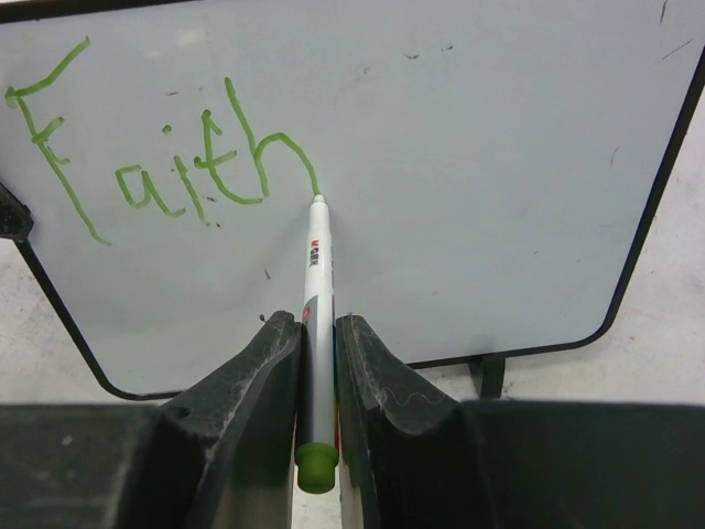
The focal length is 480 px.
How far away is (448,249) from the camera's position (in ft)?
0.76

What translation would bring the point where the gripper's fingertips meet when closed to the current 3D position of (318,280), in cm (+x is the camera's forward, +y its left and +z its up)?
(1.7, 0.1, 1.2)

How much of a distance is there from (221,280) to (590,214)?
0.577ft

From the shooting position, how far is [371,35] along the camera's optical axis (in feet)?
0.55

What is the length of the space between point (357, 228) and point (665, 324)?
236mm

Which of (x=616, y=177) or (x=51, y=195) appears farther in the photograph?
(x=616, y=177)

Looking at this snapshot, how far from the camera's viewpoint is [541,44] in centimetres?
17.6

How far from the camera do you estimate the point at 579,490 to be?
0.097 feet

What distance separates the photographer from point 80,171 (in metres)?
0.18

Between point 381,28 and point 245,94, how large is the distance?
5.4 cm

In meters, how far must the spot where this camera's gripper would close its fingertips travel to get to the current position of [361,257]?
0.08

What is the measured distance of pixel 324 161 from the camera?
7.66 inches

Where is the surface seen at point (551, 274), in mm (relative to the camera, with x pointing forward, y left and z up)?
(247, -100, -5)

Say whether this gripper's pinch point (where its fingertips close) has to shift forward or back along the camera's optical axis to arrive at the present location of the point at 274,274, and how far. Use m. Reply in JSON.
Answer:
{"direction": "forward", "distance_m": 0.081}

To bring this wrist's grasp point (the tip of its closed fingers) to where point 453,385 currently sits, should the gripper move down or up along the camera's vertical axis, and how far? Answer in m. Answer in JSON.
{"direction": "down", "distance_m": 0.058}

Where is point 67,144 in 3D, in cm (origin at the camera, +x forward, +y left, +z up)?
(17.8, 11.0, 4.6)

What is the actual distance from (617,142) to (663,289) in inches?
6.98

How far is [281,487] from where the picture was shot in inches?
3.38

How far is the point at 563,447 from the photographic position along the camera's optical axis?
3.1 centimetres

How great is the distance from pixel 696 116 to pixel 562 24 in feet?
1.04

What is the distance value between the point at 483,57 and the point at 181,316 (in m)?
0.18

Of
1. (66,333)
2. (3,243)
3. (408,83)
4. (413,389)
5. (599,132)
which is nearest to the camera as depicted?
(413,389)

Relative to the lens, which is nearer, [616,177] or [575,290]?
[616,177]

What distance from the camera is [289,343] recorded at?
0.11 metres

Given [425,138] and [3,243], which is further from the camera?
[3,243]

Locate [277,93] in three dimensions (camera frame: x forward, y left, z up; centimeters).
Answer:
(17.5, 2.8, 6.3)

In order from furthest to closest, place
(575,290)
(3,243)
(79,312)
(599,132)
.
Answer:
1. (3,243)
2. (575,290)
3. (79,312)
4. (599,132)
